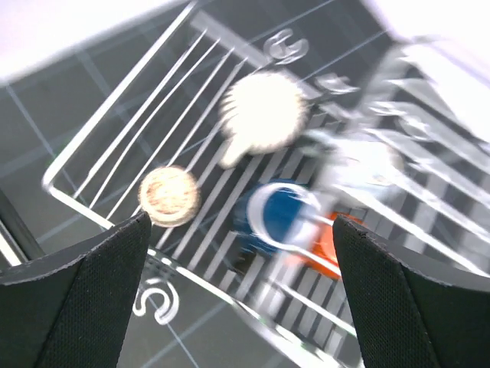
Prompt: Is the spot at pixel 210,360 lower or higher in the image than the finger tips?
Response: lower

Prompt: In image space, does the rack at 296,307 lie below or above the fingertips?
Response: below

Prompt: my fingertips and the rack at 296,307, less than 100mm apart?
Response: no

